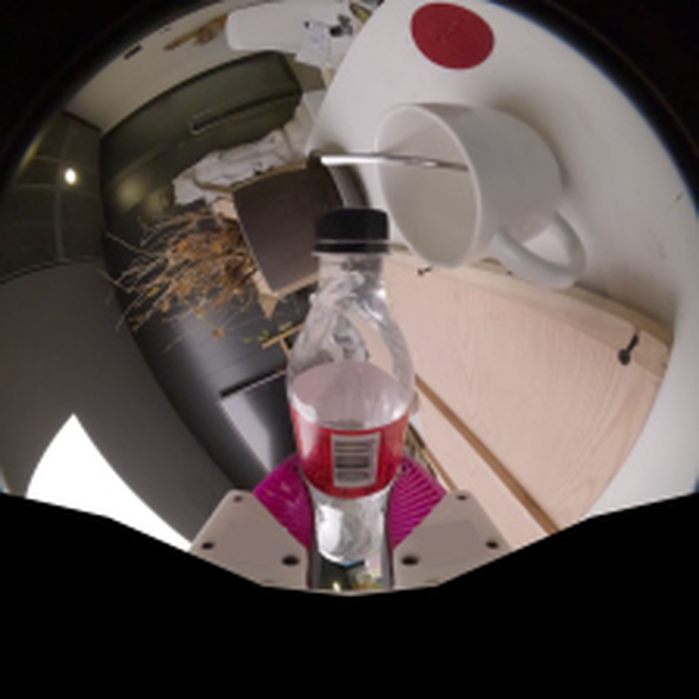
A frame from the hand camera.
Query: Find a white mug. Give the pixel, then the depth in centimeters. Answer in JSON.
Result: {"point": [475, 173], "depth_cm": 8}
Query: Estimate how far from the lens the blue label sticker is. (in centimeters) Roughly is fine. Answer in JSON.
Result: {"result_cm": null}
